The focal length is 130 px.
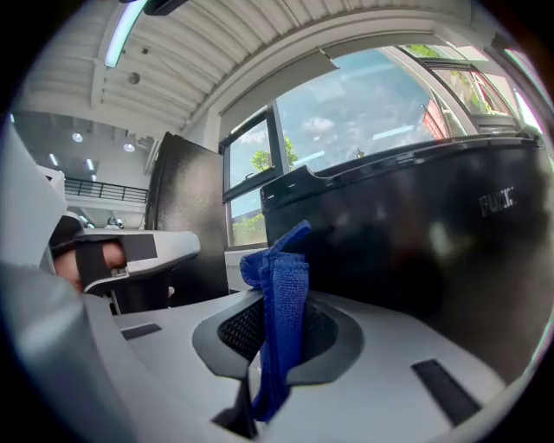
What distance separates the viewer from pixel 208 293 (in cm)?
58.6

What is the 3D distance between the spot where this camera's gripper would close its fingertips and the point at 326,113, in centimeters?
138.0

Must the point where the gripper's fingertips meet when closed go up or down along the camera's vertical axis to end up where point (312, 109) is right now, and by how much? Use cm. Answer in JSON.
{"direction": "up", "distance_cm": 113.0}

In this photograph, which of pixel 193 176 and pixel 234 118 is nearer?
pixel 193 176

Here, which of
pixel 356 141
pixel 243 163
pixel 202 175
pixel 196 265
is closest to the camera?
pixel 196 265

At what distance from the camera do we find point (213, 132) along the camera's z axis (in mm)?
1605

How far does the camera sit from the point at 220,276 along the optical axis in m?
0.670

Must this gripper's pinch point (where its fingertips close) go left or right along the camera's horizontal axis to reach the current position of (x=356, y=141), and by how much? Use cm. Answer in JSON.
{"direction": "right", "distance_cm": 58.9}

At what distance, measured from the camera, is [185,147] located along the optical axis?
1.925ft

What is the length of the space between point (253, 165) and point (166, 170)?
960 millimetres

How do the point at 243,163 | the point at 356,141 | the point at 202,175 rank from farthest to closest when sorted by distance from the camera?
the point at 243,163, the point at 356,141, the point at 202,175

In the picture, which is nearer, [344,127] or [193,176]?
[193,176]

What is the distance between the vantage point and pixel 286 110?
3.757ft

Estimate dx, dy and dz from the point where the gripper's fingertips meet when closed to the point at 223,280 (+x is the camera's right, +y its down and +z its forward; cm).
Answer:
(-31.8, 28.2, 57.3)

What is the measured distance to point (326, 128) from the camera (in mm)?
939

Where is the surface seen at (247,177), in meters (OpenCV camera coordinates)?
(-0.368, -0.495, 1.381)

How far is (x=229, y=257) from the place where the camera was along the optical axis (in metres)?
0.942

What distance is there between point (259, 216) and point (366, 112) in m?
1.352

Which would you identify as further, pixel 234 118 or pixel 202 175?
pixel 234 118

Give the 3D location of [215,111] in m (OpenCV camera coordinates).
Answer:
(-1.076, -1.862, 1.659)

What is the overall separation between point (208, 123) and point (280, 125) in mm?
1262

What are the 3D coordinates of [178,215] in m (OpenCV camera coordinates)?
(-0.490, -0.032, 0.537)

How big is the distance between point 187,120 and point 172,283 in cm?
279.3

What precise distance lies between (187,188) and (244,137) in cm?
127.3

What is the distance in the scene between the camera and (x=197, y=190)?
0.640m

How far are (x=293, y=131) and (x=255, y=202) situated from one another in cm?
78.5

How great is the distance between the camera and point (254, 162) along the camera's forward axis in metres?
1.345
